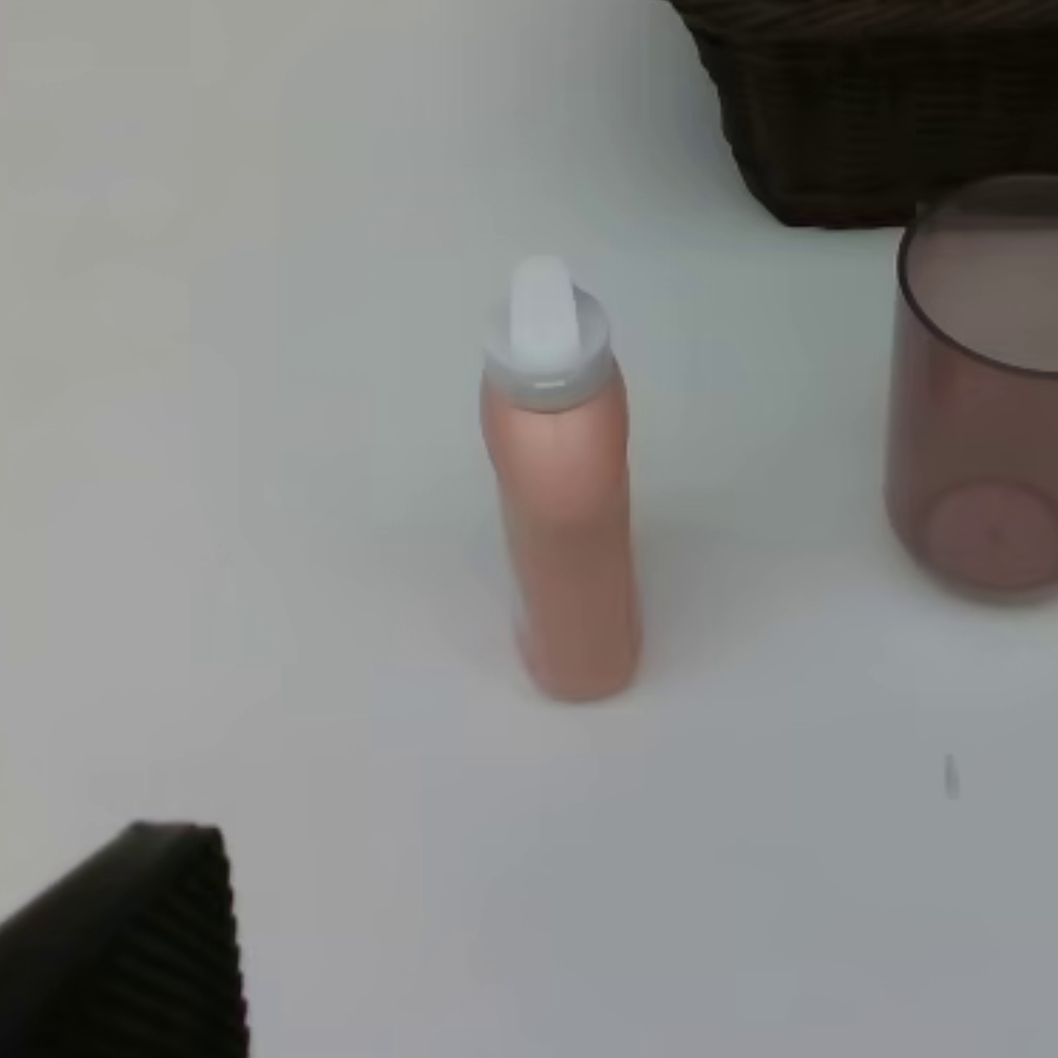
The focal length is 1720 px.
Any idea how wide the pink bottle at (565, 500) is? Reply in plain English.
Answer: I'd say 2.9 cm.
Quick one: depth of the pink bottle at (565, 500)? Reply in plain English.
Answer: Its depth is about 38.2 cm.
